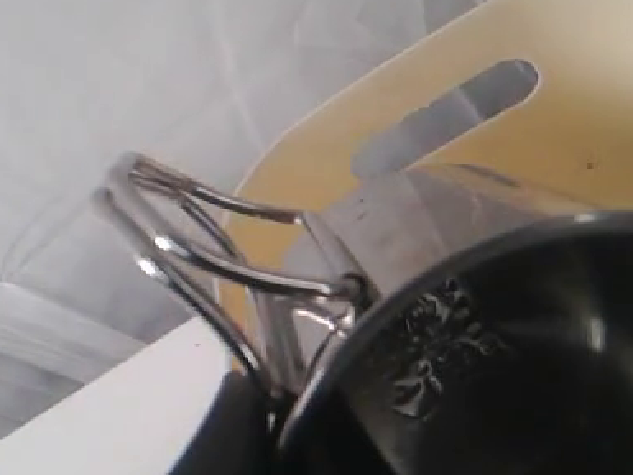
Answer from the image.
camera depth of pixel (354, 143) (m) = 0.30
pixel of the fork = not in the image
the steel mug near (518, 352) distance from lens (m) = 0.17
